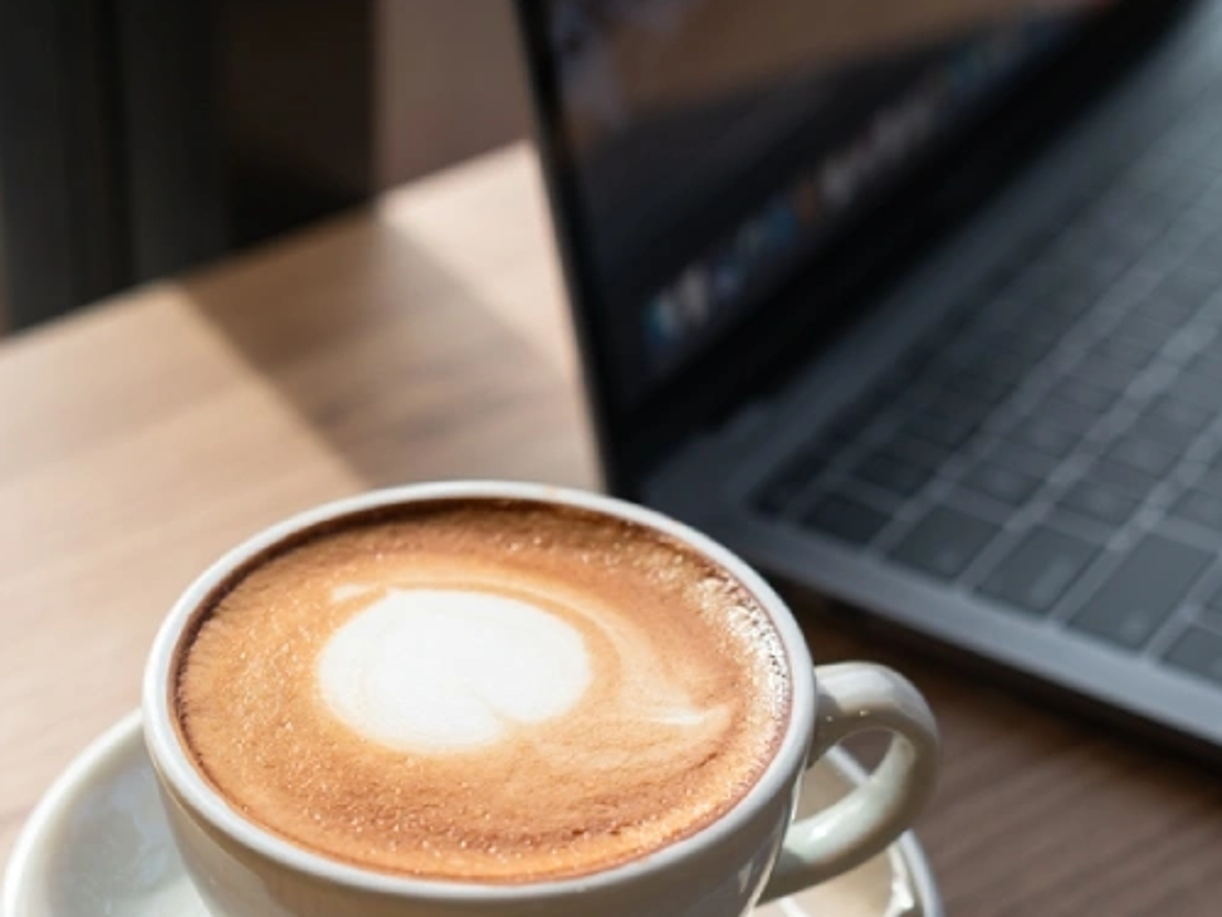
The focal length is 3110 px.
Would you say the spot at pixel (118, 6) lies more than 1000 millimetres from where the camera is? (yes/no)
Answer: no
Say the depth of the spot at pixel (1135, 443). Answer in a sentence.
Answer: The distance from the camera to the spot at pixel (1135, 443) comes out to 665 millimetres.
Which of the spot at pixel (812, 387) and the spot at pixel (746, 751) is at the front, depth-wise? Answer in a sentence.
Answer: When the spot at pixel (812, 387) and the spot at pixel (746, 751) are compared by distance to the camera, the closer is the spot at pixel (746, 751).
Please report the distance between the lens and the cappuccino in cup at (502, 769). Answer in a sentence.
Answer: Along the camera's viewing axis, the cappuccino in cup at (502, 769) is 458 millimetres out.
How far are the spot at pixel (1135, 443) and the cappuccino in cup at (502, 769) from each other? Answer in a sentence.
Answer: The Euclidean distance from the spot at pixel (1135, 443) to the cappuccino in cup at (502, 769) measures 256 millimetres.
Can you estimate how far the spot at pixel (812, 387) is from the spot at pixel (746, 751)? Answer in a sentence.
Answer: The vector from the spot at pixel (746, 751) to the spot at pixel (812, 387) has a length of 218 millimetres.
